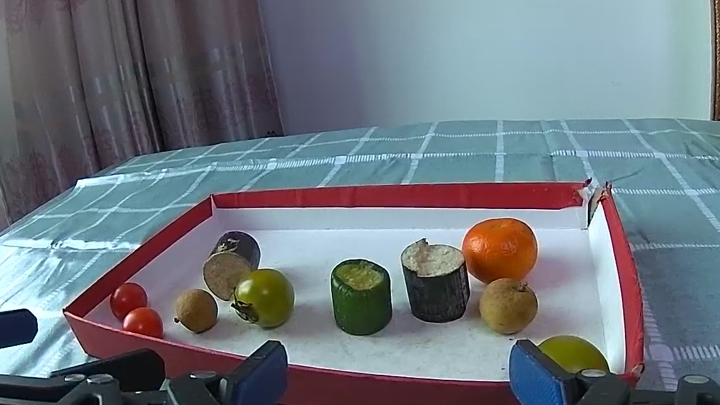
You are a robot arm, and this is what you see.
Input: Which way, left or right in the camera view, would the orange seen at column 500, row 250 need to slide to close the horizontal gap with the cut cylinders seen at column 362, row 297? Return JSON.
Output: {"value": "left"}
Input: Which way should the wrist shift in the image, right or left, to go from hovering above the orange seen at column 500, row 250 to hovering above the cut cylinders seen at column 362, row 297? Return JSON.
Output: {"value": "left"}
